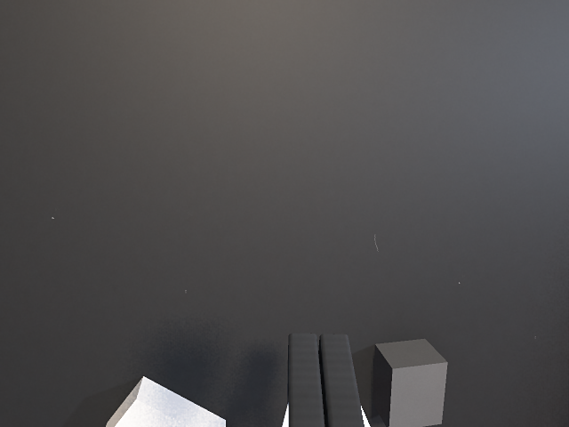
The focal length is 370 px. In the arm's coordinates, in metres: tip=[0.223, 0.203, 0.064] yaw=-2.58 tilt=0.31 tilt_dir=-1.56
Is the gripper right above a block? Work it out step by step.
Block: pixel (409, 383)
Going straight down, the gripper lands at: (275, 255)
Gap right in the picture ≈ 0.068 m
Gap up in the picture ≈ -0.065 m
Picture right, in the arm's axes = (cos(yaw), sin(yaw)) = (cos(-2.58), sin(-2.58)) = (-0.846, -0.533)
Picture up, in the arm's axes = (-sin(yaw), cos(yaw)) = (0.533, -0.846)
Move = gap right × picture right + gap up × picture up = 0.068 × (-0.846, -0.533) + (-0.065) × (0.533, -0.846) = (-0.092, 0.019) m
New position = tip + move = (0.223, 0.203) + (-0.092, 0.019) = (0.131, 0.222) m
Length of the move = √((-0.092)² + 0.019²) = 0.094 m
Lined up (within 0.02 m)? 0.094 ≥ 0.02, so no
